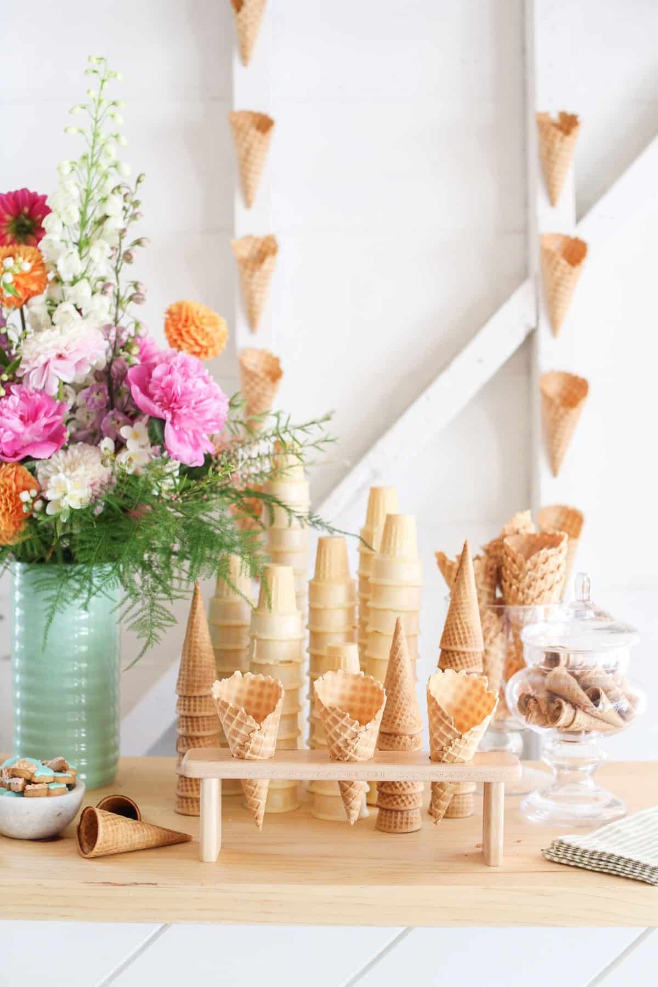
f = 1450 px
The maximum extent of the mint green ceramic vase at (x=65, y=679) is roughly 0.8 ft.
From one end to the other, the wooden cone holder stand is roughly 1.1 ft.
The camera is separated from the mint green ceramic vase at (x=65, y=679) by 5.1 ft.
